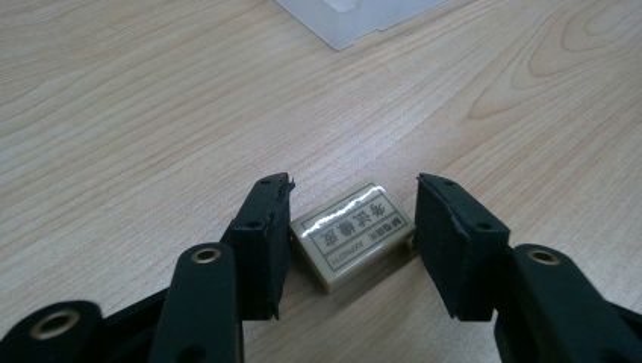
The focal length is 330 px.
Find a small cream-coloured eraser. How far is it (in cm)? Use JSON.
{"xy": [345, 232], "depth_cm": 9.7}
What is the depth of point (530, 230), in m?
0.12
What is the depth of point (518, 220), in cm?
11.7
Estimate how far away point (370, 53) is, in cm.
16.1
